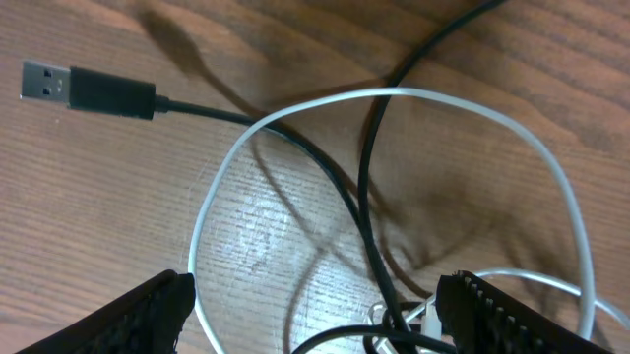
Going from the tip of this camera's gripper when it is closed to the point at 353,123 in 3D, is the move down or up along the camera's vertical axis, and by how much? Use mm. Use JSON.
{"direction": "up", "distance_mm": 61}

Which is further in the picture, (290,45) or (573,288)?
(573,288)

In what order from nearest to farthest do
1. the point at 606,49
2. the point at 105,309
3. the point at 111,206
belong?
the point at 105,309
the point at 606,49
the point at 111,206

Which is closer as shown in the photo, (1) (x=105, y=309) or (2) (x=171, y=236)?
(1) (x=105, y=309)

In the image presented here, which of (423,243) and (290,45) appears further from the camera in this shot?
(423,243)

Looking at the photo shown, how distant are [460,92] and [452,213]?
6.4cm

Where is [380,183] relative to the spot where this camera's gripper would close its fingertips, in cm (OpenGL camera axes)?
(3.4, 3.1, -7.5)

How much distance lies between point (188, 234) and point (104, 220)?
4.9cm

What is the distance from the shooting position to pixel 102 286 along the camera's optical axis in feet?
0.63

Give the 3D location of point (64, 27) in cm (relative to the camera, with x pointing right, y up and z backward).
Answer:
(-12.4, 7.4, -15.5)

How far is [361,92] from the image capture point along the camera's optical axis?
0.516ft

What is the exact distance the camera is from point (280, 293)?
189 mm

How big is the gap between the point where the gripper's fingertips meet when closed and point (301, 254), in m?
0.09

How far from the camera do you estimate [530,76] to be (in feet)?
0.51

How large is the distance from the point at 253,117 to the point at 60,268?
0.494 ft

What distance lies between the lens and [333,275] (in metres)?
0.18

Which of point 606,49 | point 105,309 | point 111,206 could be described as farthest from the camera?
point 111,206

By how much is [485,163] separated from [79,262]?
237 mm

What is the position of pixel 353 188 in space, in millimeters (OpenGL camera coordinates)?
(19, -6, -172)

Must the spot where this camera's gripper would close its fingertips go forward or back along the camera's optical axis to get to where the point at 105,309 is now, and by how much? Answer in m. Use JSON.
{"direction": "back", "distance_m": 0.027}

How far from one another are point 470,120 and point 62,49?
20.7 centimetres

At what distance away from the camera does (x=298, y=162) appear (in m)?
0.17

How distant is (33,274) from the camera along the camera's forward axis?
0.19 meters

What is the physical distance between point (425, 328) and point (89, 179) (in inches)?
8.17

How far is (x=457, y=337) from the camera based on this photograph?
0.08 m

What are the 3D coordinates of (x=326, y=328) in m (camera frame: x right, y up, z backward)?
(0.005, -0.092, -0.194)

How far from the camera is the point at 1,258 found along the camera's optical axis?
0.619 feet
